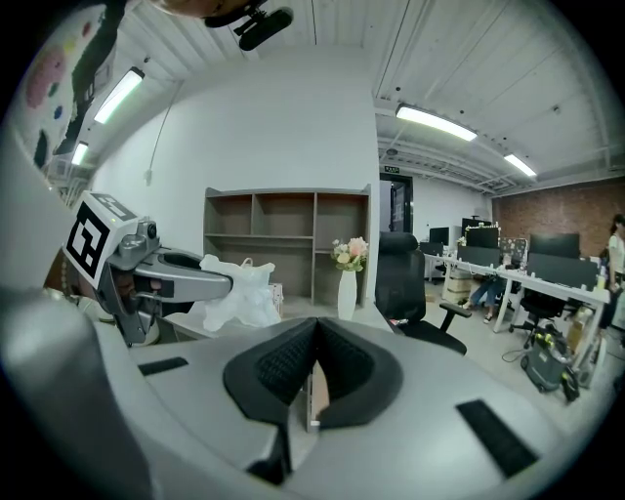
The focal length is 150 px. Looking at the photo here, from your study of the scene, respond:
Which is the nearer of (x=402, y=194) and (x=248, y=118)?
(x=248, y=118)

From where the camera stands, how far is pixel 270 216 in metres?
0.80

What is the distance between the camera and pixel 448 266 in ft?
6.93

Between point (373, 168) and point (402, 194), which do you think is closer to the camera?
point (373, 168)

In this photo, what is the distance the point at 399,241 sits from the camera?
107.9 centimetres

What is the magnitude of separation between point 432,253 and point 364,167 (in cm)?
295.5

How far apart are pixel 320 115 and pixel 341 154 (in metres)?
0.32

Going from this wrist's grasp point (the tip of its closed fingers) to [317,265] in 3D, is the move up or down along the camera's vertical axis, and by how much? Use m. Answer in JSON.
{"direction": "down", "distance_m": 0.047}

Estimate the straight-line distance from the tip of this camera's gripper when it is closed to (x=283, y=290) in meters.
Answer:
0.77

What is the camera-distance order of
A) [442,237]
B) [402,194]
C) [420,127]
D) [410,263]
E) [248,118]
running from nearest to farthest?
[248,118] < [410,263] < [420,127] < [442,237] < [402,194]

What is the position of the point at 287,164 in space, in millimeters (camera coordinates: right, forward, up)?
(-166, 775, 477)

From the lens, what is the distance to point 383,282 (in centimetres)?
103.4

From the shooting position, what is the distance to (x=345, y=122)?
740 mm

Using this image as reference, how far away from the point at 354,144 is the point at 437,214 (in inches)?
150.88

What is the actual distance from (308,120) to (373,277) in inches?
40.70

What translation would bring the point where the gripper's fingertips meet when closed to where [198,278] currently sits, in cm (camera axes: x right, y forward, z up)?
(-11.3, 1.9, 2.1)

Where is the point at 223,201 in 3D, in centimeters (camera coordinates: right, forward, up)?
(-56.3, 78.1, 27.6)

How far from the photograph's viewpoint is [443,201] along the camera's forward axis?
313.3cm

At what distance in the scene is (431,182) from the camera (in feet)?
10.38

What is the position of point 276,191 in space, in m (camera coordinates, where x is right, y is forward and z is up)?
(-0.189, 0.666, 0.265)

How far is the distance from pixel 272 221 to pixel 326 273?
424 mm

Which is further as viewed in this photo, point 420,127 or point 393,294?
point 420,127

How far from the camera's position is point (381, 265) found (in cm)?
106.3

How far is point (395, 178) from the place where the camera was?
3382 mm

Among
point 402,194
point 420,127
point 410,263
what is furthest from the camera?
point 402,194

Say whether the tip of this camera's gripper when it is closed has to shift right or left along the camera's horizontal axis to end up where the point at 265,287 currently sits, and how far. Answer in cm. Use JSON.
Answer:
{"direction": "left", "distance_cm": 5.6}

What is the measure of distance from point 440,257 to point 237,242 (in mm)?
3301
